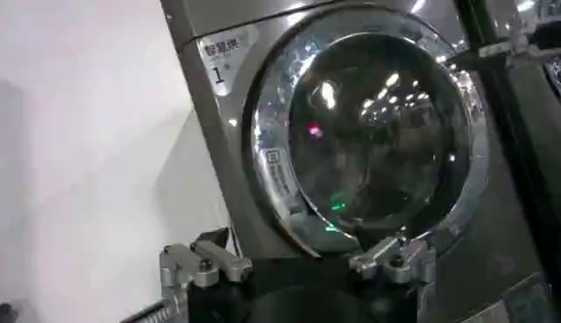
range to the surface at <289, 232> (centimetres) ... 54.9
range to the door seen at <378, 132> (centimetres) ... 65.9
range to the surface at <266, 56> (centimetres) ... 60.5
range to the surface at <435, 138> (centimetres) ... 66.9
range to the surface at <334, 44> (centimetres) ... 60.0
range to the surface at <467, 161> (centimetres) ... 62.8
